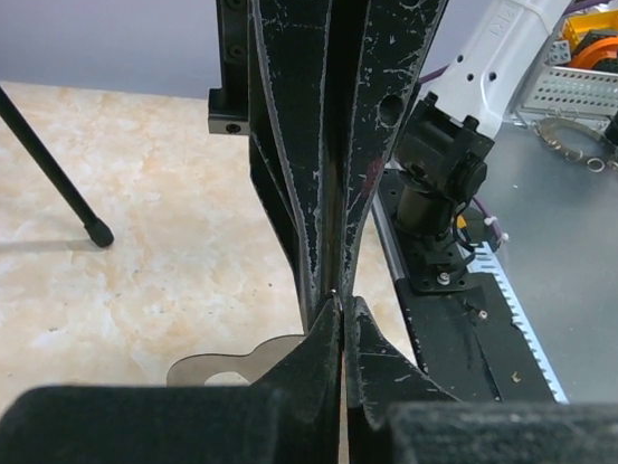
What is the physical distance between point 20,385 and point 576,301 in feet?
1.730

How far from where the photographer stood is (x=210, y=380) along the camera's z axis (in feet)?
1.274

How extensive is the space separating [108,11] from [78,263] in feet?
1.237

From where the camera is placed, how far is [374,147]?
0.148m

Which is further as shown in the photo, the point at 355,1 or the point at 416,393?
the point at 355,1

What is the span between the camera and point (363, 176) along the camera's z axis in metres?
0.150

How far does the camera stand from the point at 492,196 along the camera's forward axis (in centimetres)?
62.4

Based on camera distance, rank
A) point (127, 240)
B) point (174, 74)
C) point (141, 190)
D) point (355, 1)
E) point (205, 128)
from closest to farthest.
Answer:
point (355, 1), point (127, 240), point (141, 190), point (205, 128), point (174, 74)

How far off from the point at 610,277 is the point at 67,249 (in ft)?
1.930

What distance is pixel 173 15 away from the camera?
2.182 feet

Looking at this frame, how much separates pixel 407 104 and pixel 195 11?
1.984 feet

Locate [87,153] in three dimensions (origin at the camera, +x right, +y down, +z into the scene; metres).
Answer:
(-0.248, -0.088, 0.565)

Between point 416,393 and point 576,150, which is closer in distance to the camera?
point 416,393

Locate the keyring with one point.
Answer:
(596, 163)

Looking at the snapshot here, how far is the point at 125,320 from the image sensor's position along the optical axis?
1.370 feet

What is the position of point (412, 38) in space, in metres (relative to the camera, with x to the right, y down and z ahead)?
(0.029, -0.054, 0.134)

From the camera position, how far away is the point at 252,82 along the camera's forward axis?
0.162 meters

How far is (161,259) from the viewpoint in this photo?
1.539 ft
